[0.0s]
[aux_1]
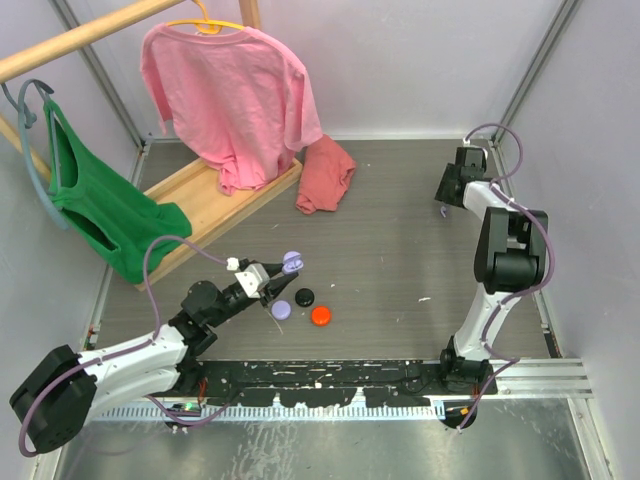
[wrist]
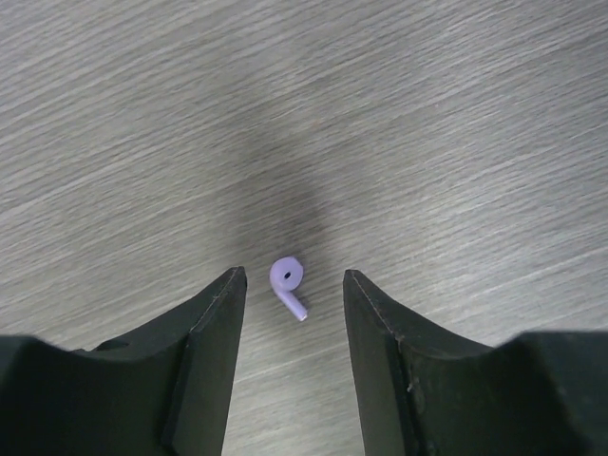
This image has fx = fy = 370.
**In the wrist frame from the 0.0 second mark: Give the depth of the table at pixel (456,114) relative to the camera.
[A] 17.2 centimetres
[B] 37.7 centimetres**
[A]

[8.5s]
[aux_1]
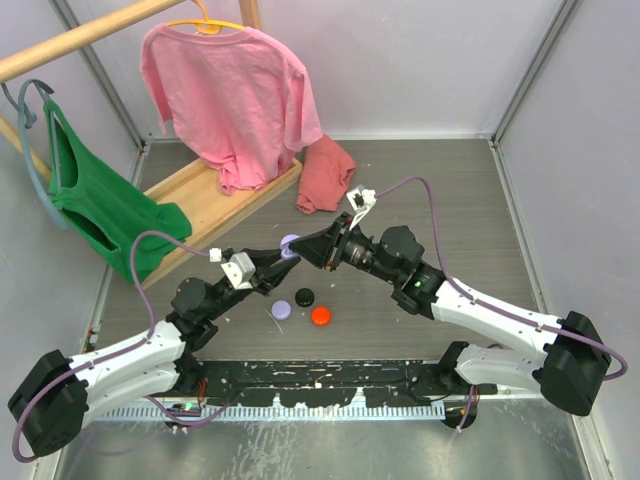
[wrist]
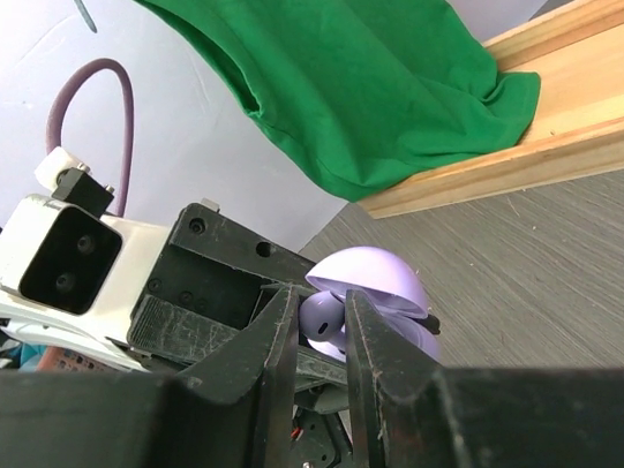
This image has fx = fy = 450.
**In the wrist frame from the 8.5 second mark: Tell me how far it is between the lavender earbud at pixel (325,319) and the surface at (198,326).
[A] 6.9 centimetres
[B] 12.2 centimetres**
[A]

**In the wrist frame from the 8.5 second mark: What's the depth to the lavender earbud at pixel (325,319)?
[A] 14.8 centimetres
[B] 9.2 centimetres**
[A]

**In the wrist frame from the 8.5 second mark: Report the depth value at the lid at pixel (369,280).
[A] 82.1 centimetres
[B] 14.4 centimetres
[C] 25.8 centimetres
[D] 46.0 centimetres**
[B]

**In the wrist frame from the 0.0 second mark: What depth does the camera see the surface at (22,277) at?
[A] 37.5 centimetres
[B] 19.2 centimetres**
[B]

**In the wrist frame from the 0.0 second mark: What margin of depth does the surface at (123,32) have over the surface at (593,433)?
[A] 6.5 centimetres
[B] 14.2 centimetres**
[B]

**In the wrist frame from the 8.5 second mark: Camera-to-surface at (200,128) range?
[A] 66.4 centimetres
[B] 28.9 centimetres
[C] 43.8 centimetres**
[A]

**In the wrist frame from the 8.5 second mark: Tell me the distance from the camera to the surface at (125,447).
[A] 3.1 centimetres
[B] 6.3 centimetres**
[A]

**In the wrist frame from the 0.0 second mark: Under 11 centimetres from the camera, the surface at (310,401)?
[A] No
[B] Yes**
[A]

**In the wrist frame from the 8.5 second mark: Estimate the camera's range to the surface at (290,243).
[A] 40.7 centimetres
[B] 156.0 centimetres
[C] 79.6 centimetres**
[C]

